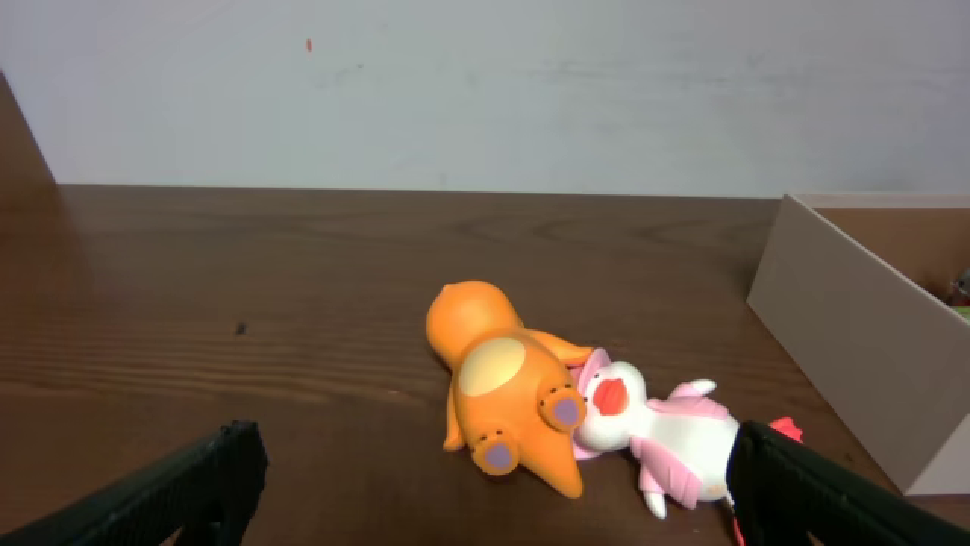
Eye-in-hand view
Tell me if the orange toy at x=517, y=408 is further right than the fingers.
Yes.

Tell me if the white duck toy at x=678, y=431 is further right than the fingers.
Yes.

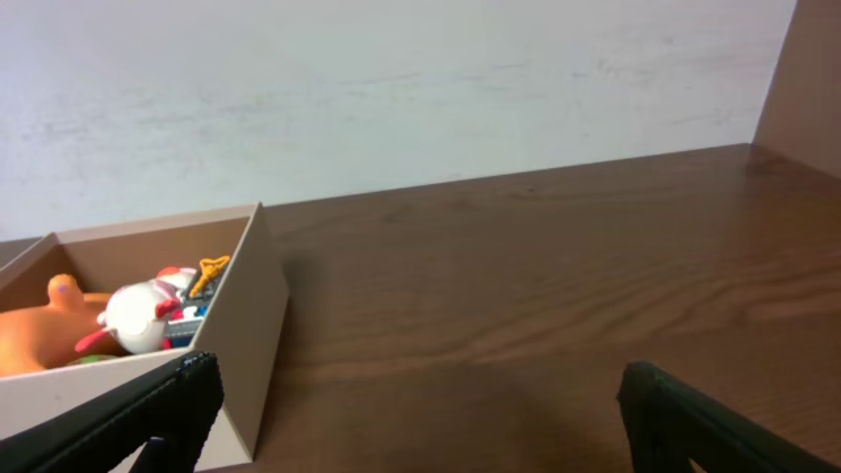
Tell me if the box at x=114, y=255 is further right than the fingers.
No.

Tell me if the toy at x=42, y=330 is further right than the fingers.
No.

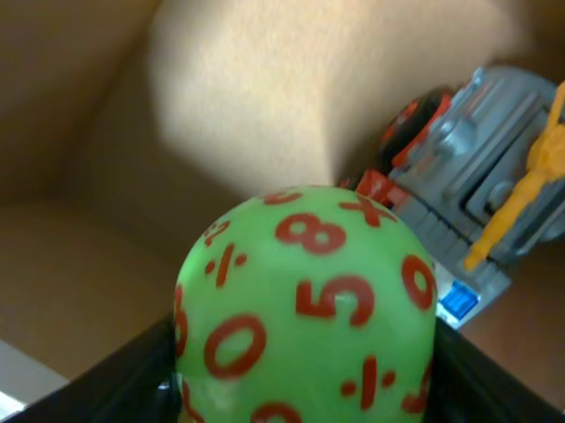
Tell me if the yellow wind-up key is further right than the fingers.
Yes.

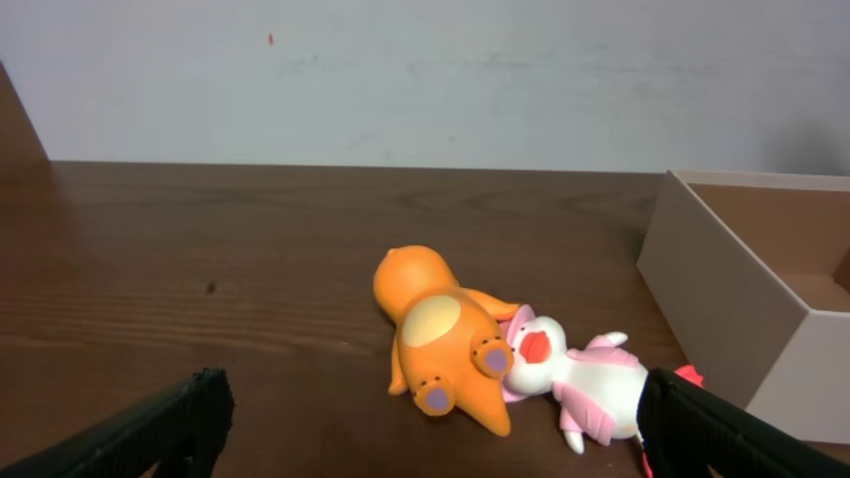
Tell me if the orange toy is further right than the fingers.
Yes.

